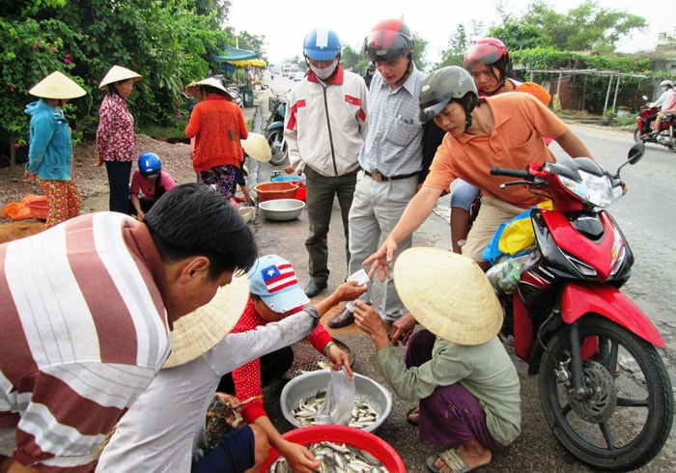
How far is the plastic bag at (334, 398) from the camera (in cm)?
265.2
